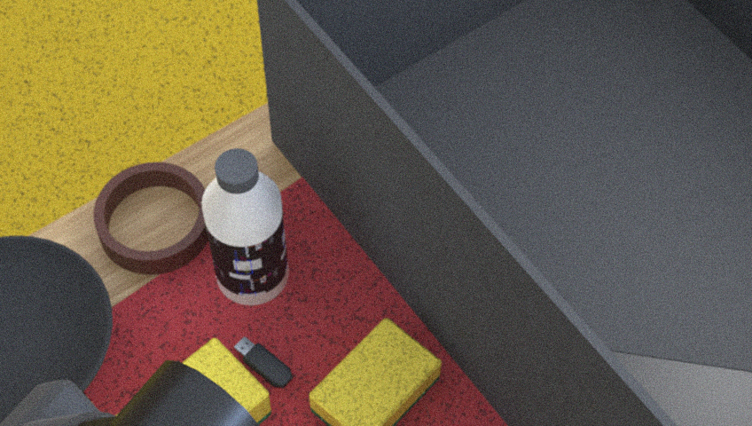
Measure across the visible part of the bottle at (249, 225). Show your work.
True span ≈ 5.6 cm
Opposite edges: (207, 231), (283, 221)
Span in the image = √((283 − 207)² + (231 − 221)²) = 77 px
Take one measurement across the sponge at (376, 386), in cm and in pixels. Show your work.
True span ≈ 6.0 cm
Opposite edges: (346, 356), (404, 414)
Span in the image = √((404 − 346)² + (414 − 356)²) = 82 px
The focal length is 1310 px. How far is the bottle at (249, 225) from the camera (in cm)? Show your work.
Depth = focal length × true span / span in the image = 1310 × 5.6 / 77 = 95.3 cm
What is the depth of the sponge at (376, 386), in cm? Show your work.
Depth = focal length × true span / span in the image = 1310 × 6.0 / 82 = 95.9 cm
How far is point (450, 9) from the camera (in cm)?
112.8
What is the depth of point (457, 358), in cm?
100.0
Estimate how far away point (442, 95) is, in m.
1.141
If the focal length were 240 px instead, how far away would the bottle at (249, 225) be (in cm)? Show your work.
Depth = focal length × true span / span in the image = 240 × 5.6 / 77 = 17.5 cm
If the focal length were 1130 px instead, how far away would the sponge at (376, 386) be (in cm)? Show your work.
Depth = focal length × true span / span in the image = 1130 × 6.0 / 82 = 82.7 cm
